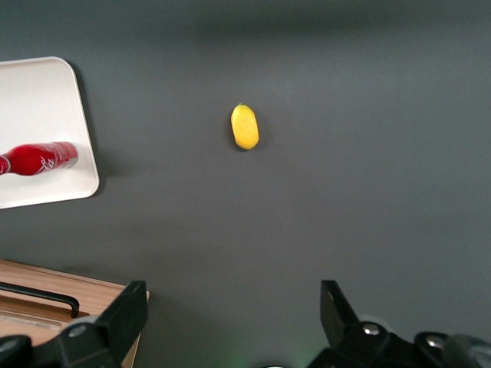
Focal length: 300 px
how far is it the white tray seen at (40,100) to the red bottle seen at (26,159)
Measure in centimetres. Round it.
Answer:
18 cm
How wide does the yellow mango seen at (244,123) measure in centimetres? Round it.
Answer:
5 cm
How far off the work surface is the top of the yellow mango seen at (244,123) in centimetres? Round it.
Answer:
4 cm
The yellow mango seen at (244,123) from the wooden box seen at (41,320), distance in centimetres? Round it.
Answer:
47 cm
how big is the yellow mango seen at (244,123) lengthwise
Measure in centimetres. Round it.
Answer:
8 cm
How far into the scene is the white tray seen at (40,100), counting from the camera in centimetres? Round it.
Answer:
54 cm
